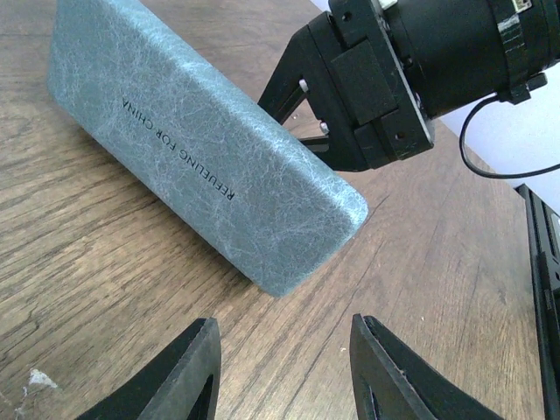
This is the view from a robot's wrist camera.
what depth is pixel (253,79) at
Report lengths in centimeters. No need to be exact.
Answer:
Close to 33 centimeters.
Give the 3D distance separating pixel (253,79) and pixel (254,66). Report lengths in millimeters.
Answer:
Around 26 millimeters.
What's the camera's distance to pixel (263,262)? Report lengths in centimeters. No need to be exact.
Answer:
Estimated at 16 centimeters.
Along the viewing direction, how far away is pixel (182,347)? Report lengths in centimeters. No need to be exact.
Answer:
About 7 centimeters.
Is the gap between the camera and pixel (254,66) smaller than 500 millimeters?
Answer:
Yes.
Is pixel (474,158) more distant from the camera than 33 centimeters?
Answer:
Yes.
